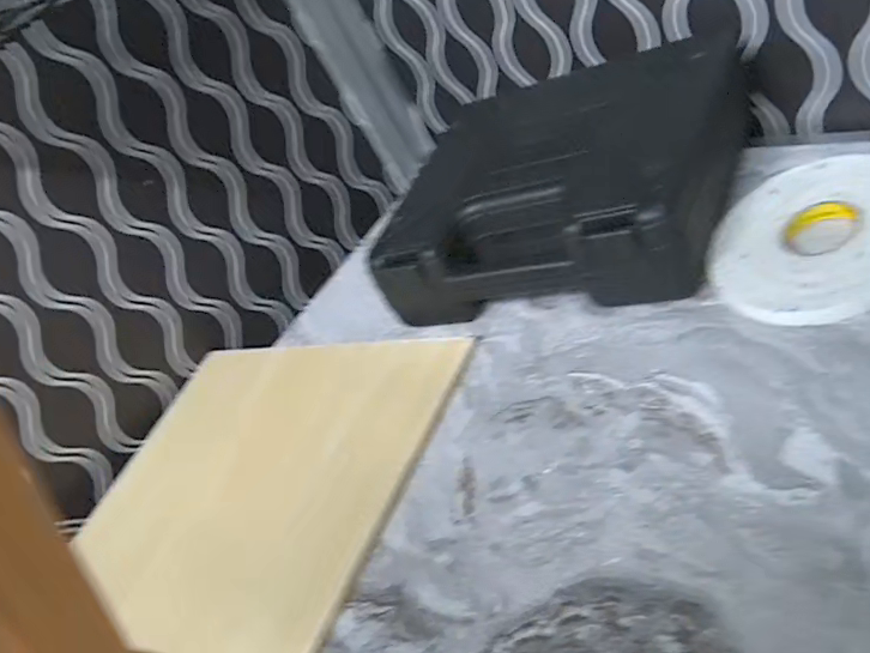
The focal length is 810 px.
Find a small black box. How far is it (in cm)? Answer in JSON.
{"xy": [573, 181], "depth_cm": 49.8}
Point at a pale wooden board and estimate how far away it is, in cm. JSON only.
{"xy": [230, 536], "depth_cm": 54.2}
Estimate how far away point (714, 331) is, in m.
0.454
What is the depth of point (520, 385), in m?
0.504
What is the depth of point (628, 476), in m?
0.416
